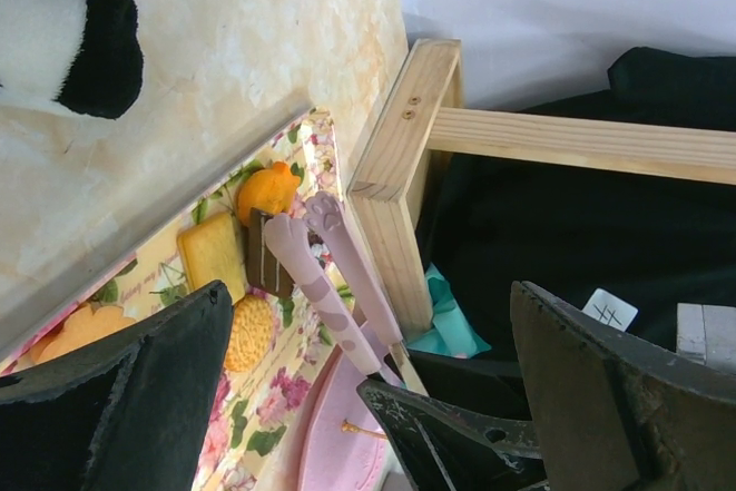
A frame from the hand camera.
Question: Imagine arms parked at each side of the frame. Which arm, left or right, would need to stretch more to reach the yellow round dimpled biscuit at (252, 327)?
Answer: right

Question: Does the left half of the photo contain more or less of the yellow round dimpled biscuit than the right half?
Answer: more

